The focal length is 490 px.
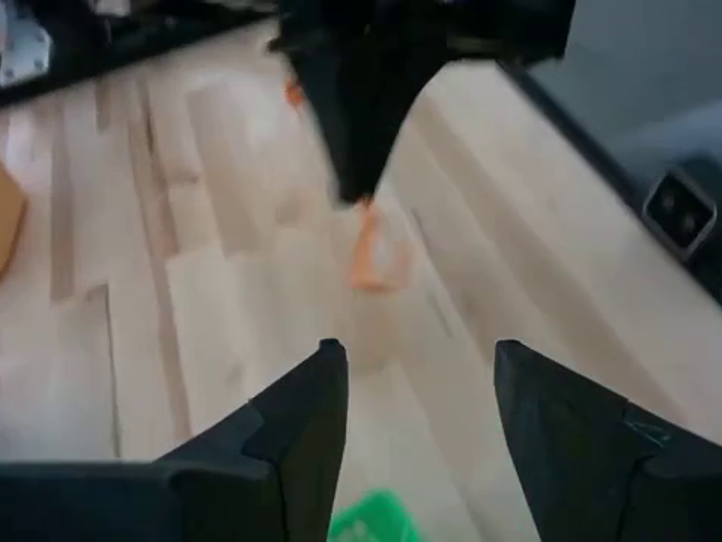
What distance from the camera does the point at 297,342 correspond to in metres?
0.314

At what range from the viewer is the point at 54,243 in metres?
0.396

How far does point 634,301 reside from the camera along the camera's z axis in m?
0.292

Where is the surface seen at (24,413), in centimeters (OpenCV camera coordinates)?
(-21.5, 9.1, 31.6)

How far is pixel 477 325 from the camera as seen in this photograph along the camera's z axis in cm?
30.1

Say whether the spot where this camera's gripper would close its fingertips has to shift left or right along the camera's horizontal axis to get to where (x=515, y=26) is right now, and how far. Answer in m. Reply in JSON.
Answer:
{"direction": "right", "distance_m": 0.055}

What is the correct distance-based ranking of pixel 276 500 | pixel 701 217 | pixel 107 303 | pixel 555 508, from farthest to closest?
pixel 107 303
pixel 701 217
pixel 555 508
pixel 276 500

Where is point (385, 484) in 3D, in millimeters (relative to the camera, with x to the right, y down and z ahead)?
(14, 114, 259)

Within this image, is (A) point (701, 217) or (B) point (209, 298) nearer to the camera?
(A) point (701, 217)

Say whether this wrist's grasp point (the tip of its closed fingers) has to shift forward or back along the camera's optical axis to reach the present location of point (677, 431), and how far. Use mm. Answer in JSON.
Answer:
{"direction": "back", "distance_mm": 45}

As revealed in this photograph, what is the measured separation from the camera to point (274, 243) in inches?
14.24

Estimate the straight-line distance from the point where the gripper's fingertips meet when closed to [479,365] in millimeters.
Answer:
189

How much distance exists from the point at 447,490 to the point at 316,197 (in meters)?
0.228

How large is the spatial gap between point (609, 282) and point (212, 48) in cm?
45.2

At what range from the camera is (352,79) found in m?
0.197

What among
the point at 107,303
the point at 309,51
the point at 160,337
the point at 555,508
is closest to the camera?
the point at 555,508

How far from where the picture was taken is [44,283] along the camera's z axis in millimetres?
374

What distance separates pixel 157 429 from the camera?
0.296 m

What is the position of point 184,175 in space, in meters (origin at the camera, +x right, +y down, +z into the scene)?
(-0.149, -0.081, 0.417)

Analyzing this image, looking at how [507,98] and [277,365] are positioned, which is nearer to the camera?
[277,365]

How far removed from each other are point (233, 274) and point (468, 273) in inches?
6.48

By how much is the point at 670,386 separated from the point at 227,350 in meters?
0.264

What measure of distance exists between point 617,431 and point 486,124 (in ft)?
1.210

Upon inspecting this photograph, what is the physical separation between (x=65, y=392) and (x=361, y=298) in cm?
20.1

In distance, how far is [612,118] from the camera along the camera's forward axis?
381 mm

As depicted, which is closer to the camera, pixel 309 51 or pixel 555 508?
pixel 555 508

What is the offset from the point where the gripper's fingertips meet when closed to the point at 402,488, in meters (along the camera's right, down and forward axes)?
(0.008, 0.095, 0.147)
